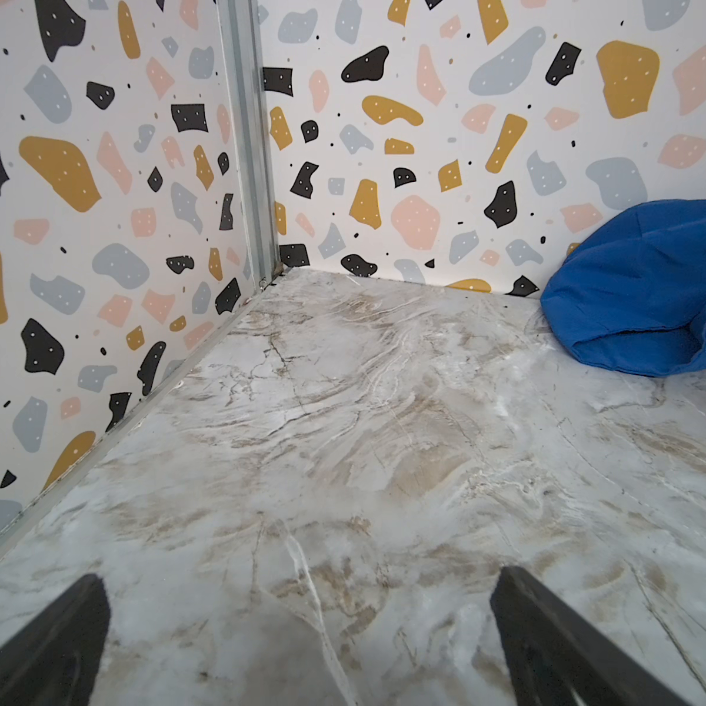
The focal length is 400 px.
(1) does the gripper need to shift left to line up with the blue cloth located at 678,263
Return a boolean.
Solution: False
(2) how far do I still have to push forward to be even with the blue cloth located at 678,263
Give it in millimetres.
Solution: Approximately 284 mm
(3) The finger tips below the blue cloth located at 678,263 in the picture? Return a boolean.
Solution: True
